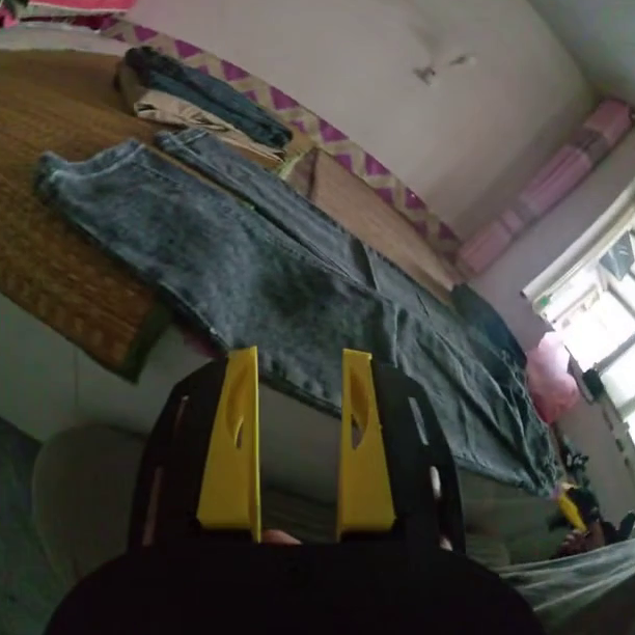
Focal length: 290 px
**Looking at this photo, what's the depth of the point at x=550, y=406?**
1098 mm

**Between the point at x=362, y=116 and the point at x=348, y=334, which is further from where the shot was taken?**
the point at x=362, y=116

**Which one is deeper in the image, the point at x=65, y=228 or the point at x=154, y=138?**
the point at x=154, y=138

**What's the depth of the point at x=72, y=219 in this frame?**
173 mm

